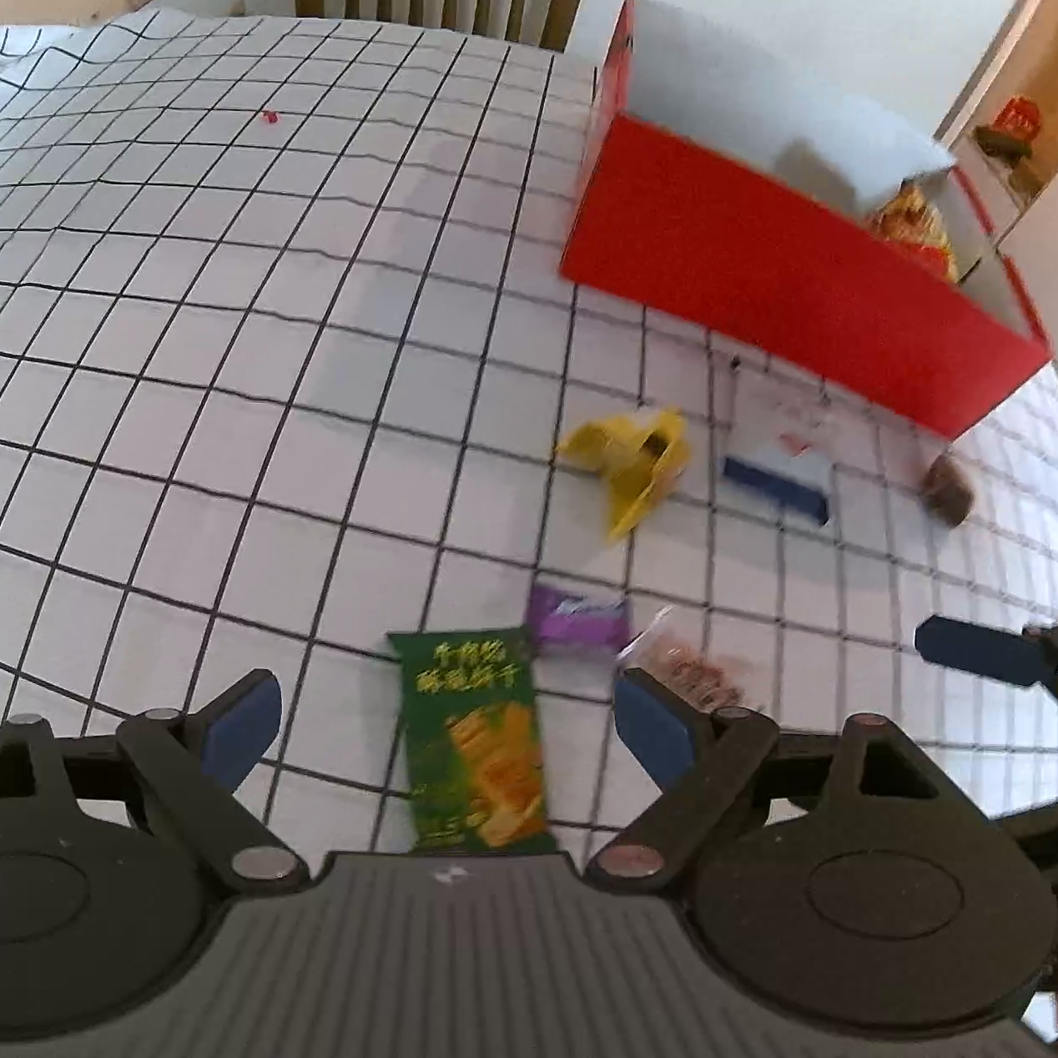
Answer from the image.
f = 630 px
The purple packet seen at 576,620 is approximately 2.2 cm in width.
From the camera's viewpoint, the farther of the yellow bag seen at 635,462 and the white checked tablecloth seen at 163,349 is the white checked tablecloth.
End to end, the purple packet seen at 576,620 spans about 4.2 cm.
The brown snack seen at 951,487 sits 26.5 cm from the camera.
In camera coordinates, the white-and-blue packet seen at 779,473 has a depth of 25.9 cm.
